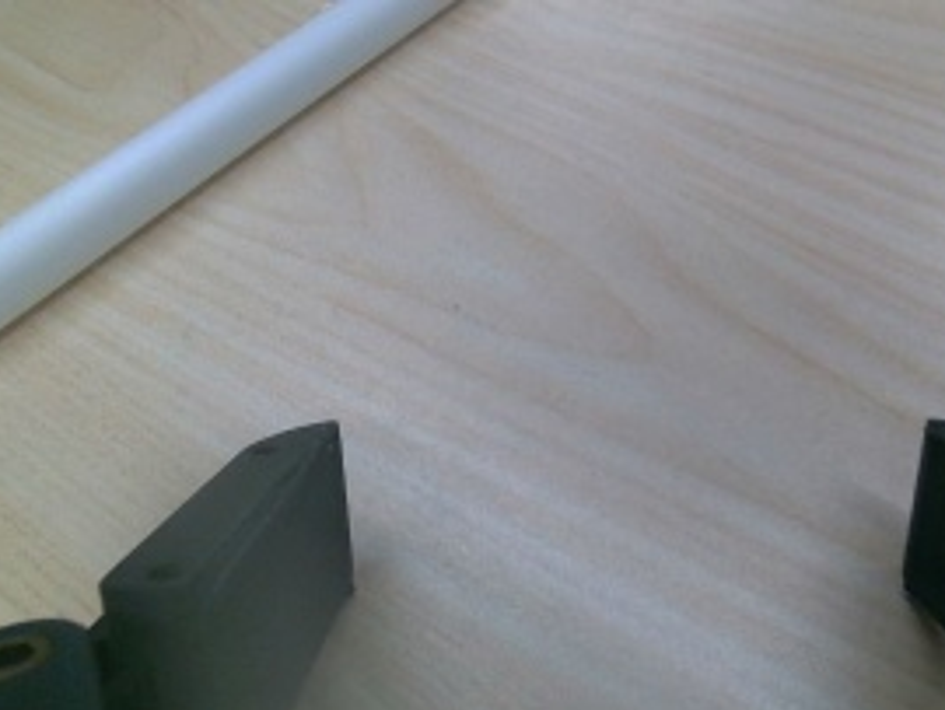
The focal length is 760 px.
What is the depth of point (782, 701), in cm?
9.7
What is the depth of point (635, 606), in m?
0.103
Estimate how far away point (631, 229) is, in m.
0.136
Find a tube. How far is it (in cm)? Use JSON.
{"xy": [120, 194], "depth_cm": 13.6}
